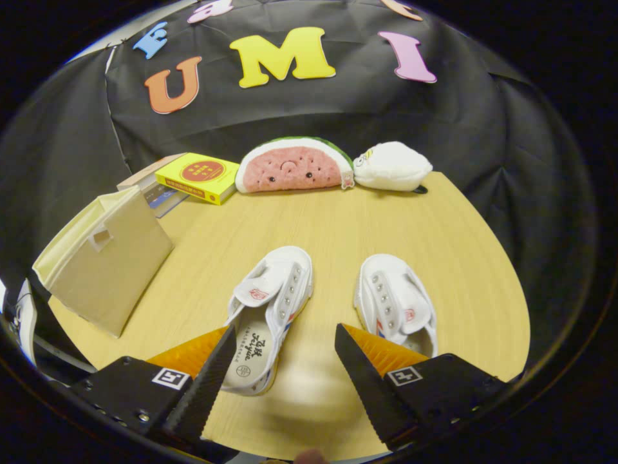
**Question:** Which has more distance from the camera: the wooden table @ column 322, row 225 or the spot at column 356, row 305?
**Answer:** the wooden table @ column 322, row 225

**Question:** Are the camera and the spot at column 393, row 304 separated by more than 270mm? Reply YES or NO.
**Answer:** NO

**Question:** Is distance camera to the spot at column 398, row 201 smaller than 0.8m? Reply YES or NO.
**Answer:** YES

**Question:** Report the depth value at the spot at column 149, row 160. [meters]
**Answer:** 0.747m

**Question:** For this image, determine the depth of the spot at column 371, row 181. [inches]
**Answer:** 18.7in

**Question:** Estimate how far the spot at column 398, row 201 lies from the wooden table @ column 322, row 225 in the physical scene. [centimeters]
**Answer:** 20.6cm

